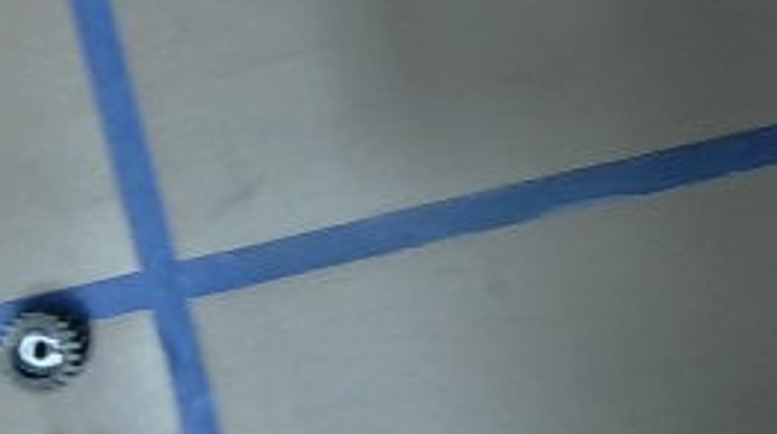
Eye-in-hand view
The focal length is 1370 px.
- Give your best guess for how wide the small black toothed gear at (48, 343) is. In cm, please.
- 2.0 cm
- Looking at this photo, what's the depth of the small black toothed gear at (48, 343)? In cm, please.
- 34.6 cm
